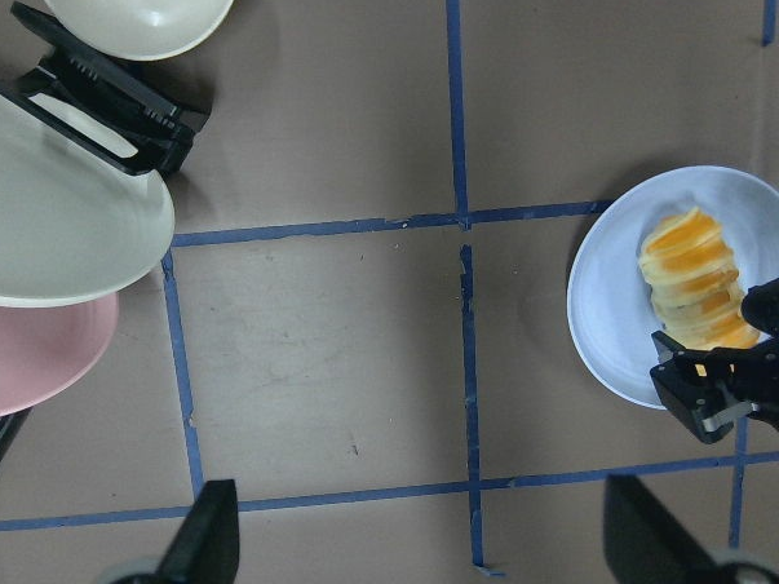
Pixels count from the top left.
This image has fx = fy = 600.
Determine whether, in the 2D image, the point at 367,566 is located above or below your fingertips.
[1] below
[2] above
[1] below
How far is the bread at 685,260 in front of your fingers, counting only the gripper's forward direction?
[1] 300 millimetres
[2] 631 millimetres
[1] 300 millimetres
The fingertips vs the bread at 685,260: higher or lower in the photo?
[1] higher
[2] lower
[2] lower
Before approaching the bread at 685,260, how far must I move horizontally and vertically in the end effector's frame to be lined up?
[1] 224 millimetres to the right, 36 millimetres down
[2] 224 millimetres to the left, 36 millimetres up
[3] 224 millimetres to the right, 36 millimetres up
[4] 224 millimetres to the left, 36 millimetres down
[3] 224 millimetres to the right, 36 millimetres up
